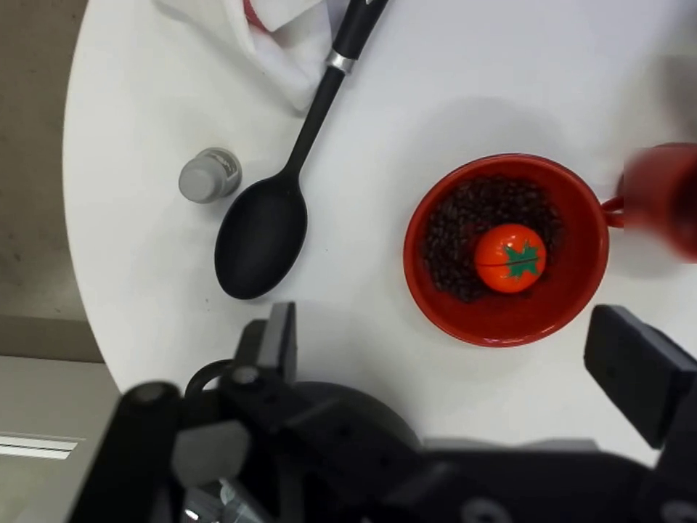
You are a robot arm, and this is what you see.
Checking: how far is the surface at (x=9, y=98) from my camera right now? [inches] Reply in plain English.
The camera sees the surface at (x=9, y=98) at a depth of 48.2in.
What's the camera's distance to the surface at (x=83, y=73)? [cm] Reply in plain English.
The range from the camera to the surface at (x=83, y=73) is 47.8cm.
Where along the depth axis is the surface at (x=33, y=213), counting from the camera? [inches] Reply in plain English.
The surface at (x=33, y=213) is at a depth of 51.4in.
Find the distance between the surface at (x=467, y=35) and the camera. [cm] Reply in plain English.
The camera sees the surface at (x=467, y=35) at a depth of 44.6cm.
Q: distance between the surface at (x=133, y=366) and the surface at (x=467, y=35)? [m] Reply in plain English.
Taking depth into account, the surface at (x=133, y=366) and the surface at (x=467, y=35) are 0.450m apart.
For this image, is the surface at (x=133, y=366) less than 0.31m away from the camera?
no
